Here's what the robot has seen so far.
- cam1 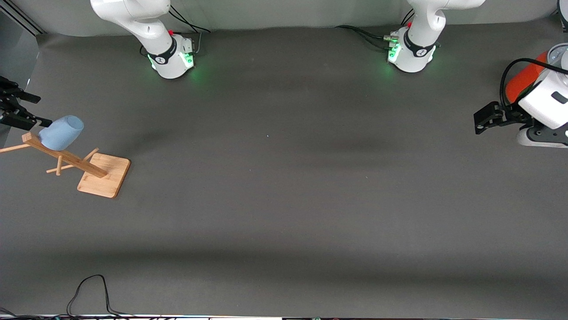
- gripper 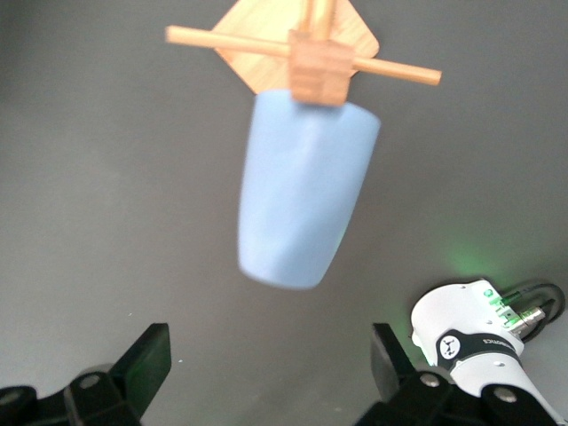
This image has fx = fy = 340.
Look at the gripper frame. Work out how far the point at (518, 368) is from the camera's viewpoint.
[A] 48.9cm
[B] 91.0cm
A
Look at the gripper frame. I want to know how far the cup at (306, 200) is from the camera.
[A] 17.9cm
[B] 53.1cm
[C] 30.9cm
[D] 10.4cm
A
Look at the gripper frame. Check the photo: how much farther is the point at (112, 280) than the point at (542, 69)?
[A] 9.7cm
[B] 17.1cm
B
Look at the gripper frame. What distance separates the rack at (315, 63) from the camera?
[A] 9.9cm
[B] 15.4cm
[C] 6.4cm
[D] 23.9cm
B
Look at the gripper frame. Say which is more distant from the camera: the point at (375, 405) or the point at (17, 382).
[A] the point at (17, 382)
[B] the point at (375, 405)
A
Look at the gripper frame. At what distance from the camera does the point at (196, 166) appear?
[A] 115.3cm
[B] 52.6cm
B
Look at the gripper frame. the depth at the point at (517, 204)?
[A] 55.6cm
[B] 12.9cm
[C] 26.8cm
A
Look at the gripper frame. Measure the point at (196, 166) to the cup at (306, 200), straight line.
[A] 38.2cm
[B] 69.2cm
A
